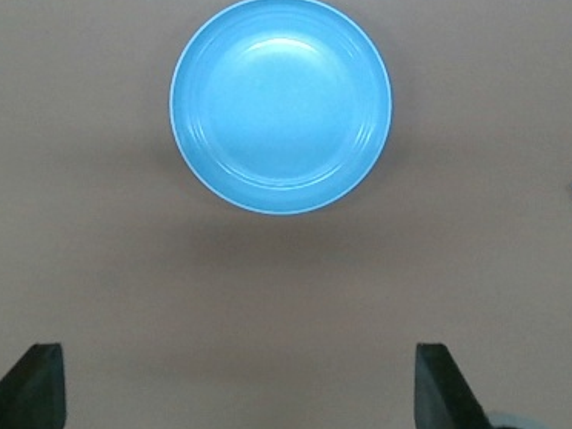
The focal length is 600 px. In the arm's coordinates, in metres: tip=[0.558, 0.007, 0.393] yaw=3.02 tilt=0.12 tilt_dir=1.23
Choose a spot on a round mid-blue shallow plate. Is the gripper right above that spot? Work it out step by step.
Round mid-blue shallow plate: pixel (282, 102)
Where the gripper would land: (278, 111)
Gap right in the image ≈ 0.004 m
Gap up in the image ≈ 0.009 m
Image right, in the arm's axes = (cos(yaw), sin(yaw)) = (cos(3.02), sin(3.02)) = (-0.993, 0.121)
Image up, in the arm's axes = (-sin(yaw), cos(yaw)) = (-0.121, -0.993)
Move = gap right · image right + gap up · image up = 0.004 · (-0.993, 0.121) + 0.009 · (-0.121, -0.993) = (-0.005, -0.008) m
New position = tip + move = (0.558, 0.007) + (-0.005, -0.008) = (0.553, -0.001) m
Length of the move = √((-0.005)² + (-0.008)²) = 0.009 m
Lined up (within 0.02 m)? 0.009 < 0.02, so yes
